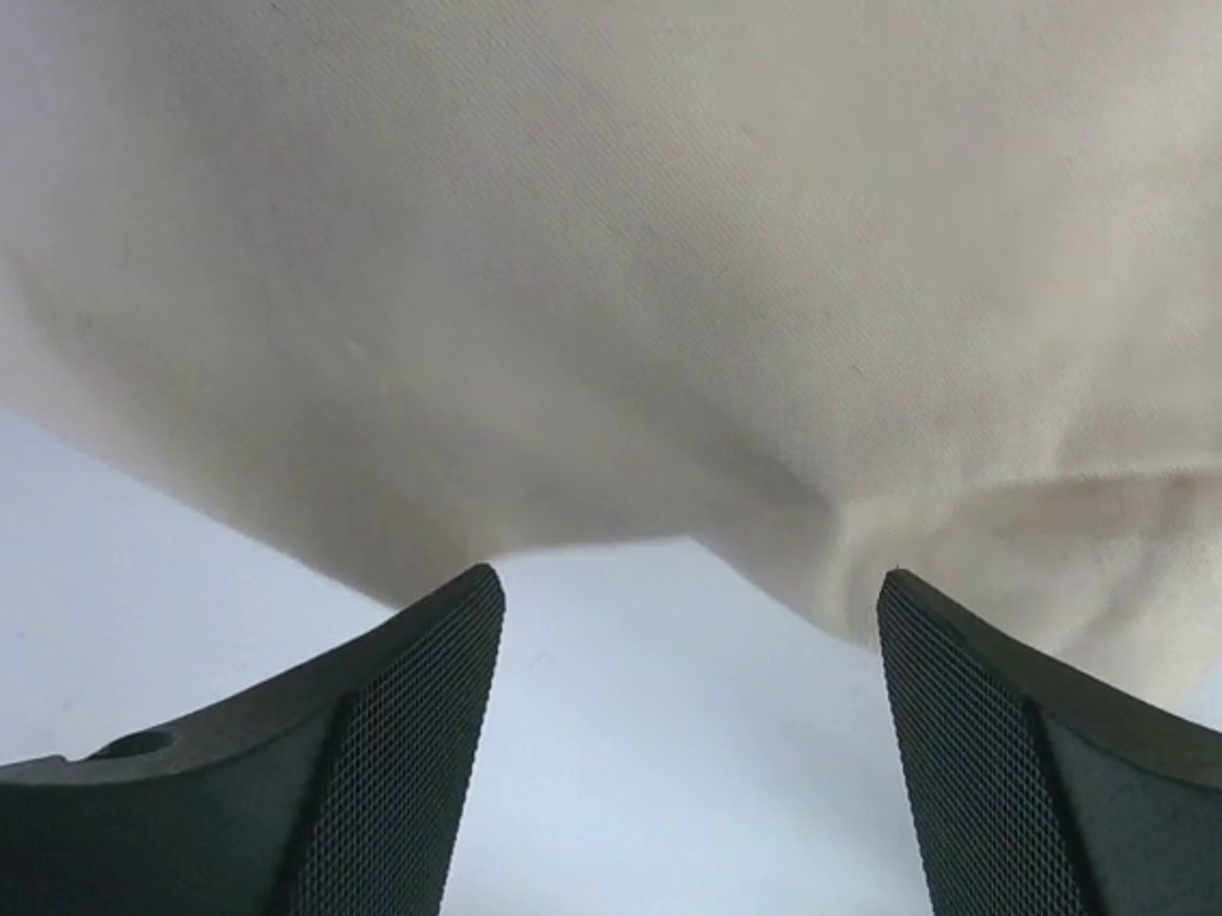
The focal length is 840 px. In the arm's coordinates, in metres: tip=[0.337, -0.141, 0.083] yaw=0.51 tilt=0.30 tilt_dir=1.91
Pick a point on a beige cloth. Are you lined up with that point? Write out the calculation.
Beige cloth: at (1119, 401)
Going straight down, the gripper lands at: (677, 417)
Offset right in the image ≈ 0.068 m
Offset up in the image ≈ 0.036 m
Image right, in the arm's axes = (cos(yaw), sin(yaw)) = (cos(0.51), sin(0.51)) = (0.873, 0.488)
Image up, in the arm's axes = (-sin(yaw), cos(yaw)) = (-0.488, 0.873)
Move = offset right · image right + offset up · image up = 0.068 · (0.873, 0.488) + 0.036 · (-0.488, 0.873) = (0.042, 0.065) m
Target = tip + move = (0.337, -0.141) + (0.042, 0.065) = (0.379, -0.076) m
Length of the move = √(0.042² + 0.065²) = 0.077 m
Lined up (within 0.02 m)? 0.077 ≥ 0.02, so no
